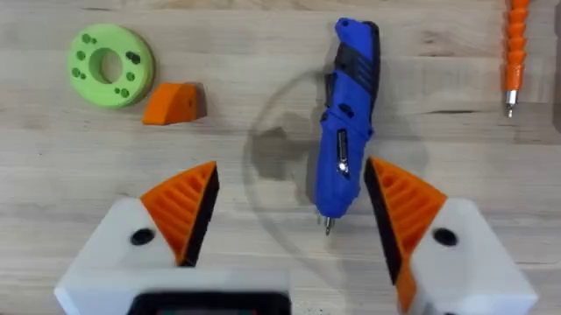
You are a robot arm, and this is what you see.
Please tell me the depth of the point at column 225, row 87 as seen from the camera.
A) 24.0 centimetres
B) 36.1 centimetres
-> B
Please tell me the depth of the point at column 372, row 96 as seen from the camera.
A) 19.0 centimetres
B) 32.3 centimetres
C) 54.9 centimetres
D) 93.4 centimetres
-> B
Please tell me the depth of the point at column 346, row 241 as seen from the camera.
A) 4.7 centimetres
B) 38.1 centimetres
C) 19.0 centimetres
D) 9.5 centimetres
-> B
